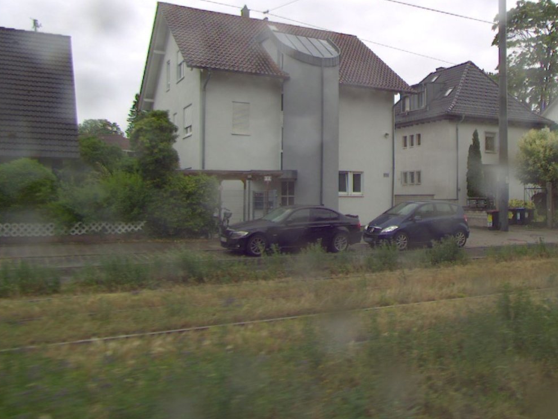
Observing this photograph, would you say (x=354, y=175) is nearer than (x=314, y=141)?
No

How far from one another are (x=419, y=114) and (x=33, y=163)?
2379cm

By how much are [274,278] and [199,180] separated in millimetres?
10625

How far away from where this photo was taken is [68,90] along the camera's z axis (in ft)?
82.7

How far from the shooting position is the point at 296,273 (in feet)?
35.3

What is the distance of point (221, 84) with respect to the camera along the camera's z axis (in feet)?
83.2

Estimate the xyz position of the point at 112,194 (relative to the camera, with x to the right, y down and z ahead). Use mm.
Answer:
(-5510, -492, 19473)

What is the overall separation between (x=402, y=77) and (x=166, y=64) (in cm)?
1312

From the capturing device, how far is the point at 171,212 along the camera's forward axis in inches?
770

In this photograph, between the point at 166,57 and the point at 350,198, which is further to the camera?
the point at 166,57

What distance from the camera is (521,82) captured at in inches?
2481

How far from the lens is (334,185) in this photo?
26513 mm

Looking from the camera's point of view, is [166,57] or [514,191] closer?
[166,57]

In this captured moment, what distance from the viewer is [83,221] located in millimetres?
18791

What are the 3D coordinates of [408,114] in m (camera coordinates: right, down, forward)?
(8.84, -6.19, 36.60)

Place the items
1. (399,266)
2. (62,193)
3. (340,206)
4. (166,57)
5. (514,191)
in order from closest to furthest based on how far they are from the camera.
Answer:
(399,266), (62,193), (340,206), (166,57), (514,191)

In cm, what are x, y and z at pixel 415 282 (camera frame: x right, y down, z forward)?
(218, 112, 865)

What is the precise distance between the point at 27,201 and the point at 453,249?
589 inches

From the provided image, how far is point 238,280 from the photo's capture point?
9692mm

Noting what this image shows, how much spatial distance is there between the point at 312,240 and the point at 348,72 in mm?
17875

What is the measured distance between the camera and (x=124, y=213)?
1930 centimetres

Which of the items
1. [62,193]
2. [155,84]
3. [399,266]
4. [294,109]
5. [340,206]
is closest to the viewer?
[399,266]

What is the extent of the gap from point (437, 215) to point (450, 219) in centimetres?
77
